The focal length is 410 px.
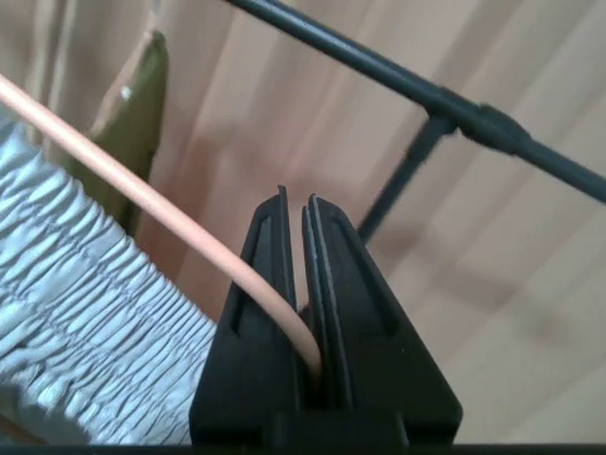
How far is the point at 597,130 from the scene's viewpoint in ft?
2.08

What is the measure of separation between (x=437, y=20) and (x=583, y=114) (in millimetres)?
253

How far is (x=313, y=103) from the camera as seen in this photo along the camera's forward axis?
68.5 cm

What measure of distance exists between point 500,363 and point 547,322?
0.14 metres

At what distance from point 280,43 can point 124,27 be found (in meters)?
0.28

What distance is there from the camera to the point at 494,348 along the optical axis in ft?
2.96

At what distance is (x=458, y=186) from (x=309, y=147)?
0.853 feet

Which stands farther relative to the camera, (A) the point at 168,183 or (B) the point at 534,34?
(A) the point at 168,183

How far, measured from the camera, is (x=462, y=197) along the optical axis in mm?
725

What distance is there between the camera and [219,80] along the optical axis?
68.5 cm

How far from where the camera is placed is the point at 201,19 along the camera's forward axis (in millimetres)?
640

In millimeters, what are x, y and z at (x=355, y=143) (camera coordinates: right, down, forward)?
(87, -143, 708)

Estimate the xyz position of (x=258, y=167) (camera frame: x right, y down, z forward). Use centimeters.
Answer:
(-8.4, -11.1, 75.6)

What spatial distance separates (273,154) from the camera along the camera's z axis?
741mm

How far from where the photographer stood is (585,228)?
72.5 centimetres

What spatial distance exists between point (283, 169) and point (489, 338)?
0.56 metres

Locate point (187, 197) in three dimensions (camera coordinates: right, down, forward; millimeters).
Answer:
(-232, -60, 807)

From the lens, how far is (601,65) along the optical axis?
0.59 metres

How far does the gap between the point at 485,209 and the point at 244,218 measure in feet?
1.43

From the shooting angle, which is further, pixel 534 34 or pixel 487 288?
pixel 487 288
